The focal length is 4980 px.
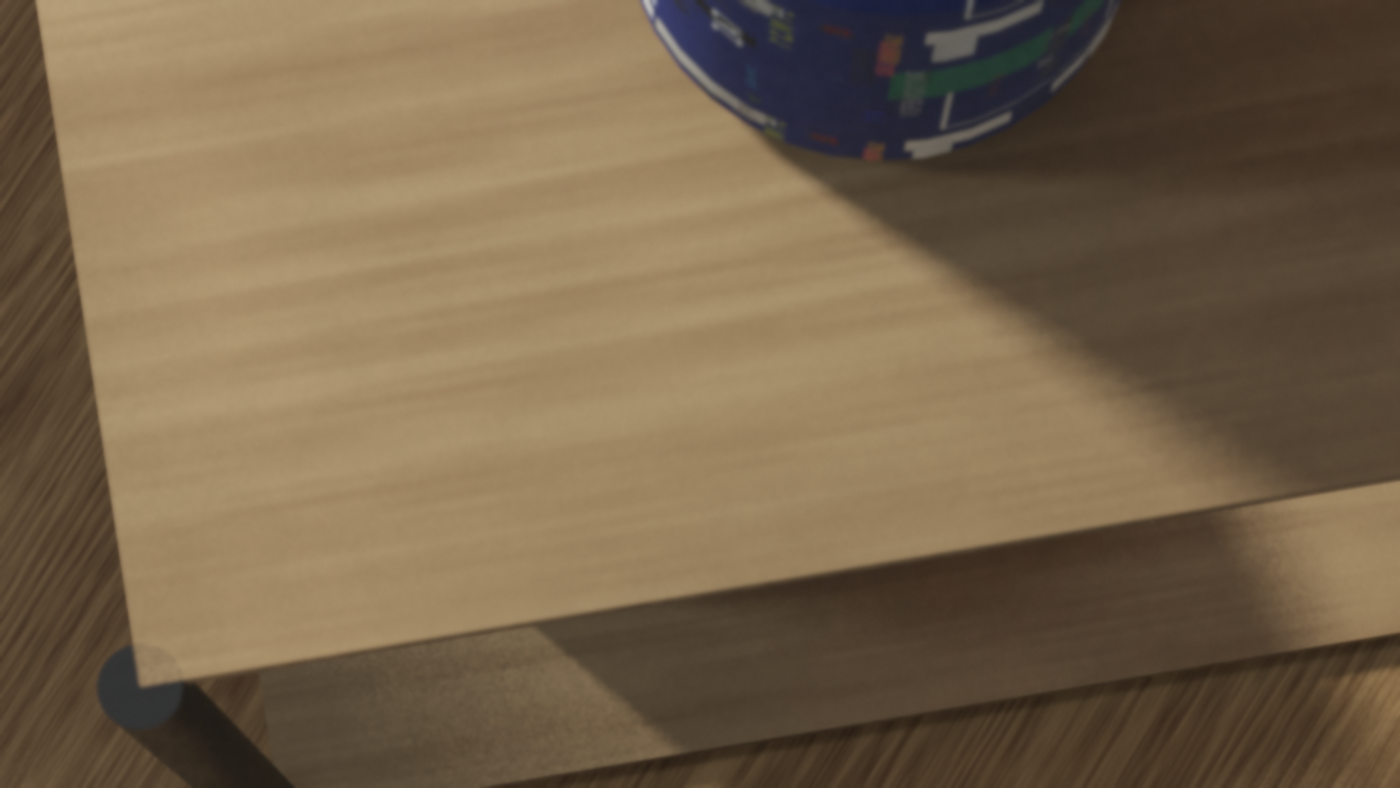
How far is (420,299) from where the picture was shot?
0.665 metres

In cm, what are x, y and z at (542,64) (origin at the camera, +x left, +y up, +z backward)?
(2.1, 4.4, -67.1)

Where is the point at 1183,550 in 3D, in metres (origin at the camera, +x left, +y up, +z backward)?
(-0.086, -0.028, -0.888)

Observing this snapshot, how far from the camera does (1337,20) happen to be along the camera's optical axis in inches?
26.44

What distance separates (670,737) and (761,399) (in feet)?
0.748

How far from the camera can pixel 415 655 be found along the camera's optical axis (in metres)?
0.885

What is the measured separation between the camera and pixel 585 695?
0.884m

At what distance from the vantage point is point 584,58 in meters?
0.671

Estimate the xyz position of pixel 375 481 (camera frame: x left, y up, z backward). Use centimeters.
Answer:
(4.3, -1.2, -66.1)

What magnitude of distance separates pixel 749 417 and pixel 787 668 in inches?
8.93

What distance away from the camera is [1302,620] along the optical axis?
34.88 inches

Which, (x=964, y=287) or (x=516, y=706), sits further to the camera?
(x=516, y=706)

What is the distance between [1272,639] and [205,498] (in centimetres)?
28.2

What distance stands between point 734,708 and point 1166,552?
82 mm

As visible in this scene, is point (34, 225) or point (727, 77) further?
point (34, 225)

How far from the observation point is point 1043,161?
0.668 m

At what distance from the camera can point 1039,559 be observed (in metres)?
0.888

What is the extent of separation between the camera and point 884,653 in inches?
34.84

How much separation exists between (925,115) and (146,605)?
0.401 ft

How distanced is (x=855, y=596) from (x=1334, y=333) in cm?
23.4
